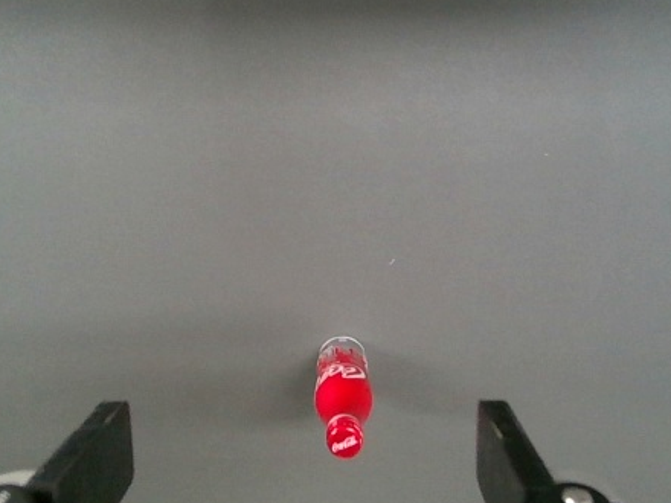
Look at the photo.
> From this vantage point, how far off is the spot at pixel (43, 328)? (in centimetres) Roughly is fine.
65 centimetres
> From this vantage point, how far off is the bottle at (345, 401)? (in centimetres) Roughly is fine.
55 centimetres
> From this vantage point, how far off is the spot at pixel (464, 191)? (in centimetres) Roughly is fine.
62 centimetres
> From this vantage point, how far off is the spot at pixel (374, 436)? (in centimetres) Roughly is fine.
67 centimetres
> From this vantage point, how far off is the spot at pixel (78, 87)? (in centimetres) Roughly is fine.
60 centimetres
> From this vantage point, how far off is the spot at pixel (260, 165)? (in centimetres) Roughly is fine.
62 centimetres
